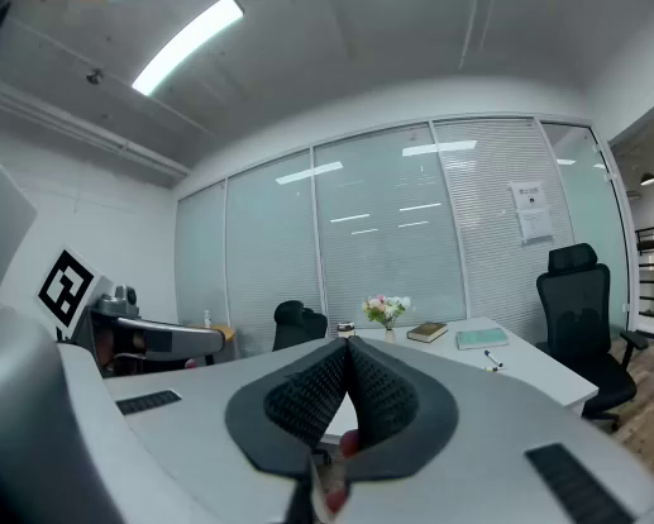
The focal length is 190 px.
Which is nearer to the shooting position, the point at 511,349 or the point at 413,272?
the point at 511,349

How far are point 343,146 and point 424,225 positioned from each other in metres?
1.025

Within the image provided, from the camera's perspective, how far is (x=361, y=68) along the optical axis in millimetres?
1498

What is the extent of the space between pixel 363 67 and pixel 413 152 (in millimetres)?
1291

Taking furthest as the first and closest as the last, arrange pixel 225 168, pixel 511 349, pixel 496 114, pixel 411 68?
1. pixel 225 168
2. pixel 411 68
3. pixel 496 114
4. pixel 511 349

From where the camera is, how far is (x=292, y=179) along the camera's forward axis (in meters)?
1.733

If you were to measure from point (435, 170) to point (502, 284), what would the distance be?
1044mm

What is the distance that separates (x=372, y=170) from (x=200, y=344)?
5.377 ft

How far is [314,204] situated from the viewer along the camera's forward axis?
1.636m

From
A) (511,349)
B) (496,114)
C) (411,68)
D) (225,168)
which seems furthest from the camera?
(225,168)

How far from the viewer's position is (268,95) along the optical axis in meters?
1.905

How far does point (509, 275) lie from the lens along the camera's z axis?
1.084 metres

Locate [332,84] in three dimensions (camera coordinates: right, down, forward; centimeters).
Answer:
(0.7, -195.6, 161.4)

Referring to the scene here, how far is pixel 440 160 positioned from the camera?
4.160 ft

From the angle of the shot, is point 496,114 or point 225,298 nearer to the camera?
point 496,114

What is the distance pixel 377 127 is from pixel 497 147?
109.4 centimetres

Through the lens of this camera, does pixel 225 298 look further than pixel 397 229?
Yes

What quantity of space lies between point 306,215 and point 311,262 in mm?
418

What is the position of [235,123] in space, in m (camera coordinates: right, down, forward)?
(-1.260, -1.793, 2.073)

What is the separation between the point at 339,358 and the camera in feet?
0.348

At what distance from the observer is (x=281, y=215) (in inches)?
69.29

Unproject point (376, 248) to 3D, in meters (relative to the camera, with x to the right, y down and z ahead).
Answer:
(0.383, -0.101, 1.456)

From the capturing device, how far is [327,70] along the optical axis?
1634 mm
